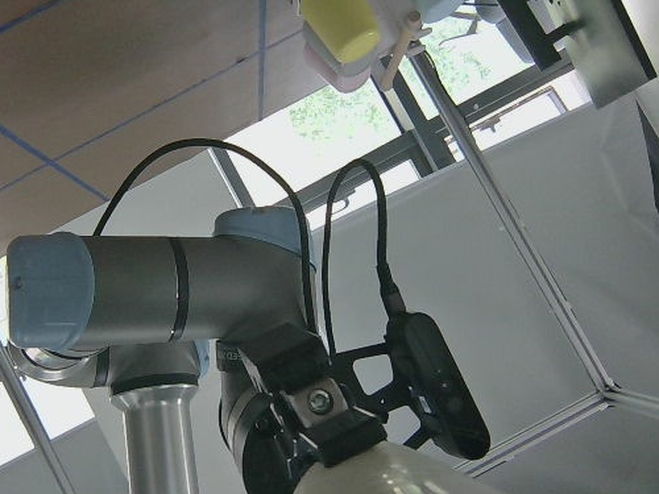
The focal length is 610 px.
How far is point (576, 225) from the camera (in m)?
2.74
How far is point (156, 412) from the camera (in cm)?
66.6
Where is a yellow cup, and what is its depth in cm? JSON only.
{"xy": [335, 7], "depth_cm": 69.8}
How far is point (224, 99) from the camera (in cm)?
115.6
